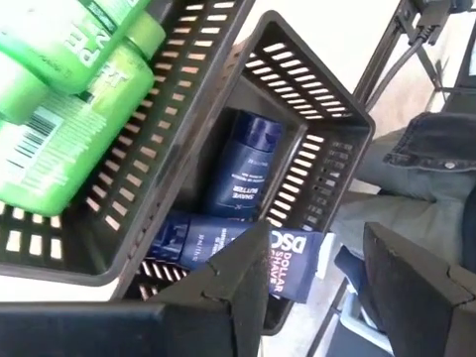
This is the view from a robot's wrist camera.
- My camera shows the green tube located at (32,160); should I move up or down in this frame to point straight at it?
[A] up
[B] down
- [A] up
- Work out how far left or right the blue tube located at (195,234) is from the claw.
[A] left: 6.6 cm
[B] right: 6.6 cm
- [A] left: 6.6 cm
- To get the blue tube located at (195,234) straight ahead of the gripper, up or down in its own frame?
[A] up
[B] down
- [B] down
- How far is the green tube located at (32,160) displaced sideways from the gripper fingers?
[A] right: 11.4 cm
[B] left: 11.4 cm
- [B] left: 11.4 cm
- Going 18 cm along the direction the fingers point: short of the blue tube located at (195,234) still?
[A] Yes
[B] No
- [B] No
